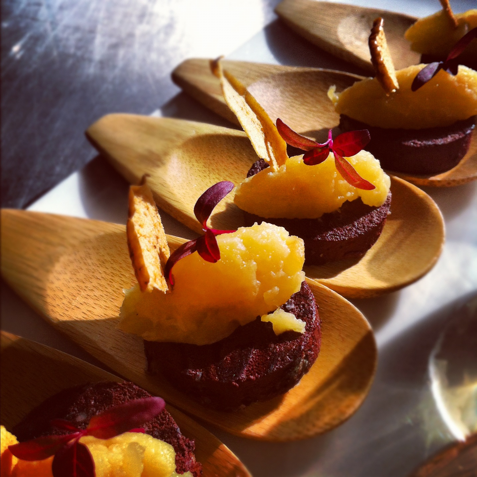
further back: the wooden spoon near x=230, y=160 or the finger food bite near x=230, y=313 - The wooden spoon.
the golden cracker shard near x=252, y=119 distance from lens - 19.7 cm.
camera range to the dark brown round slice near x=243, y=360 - 18.7 cm.
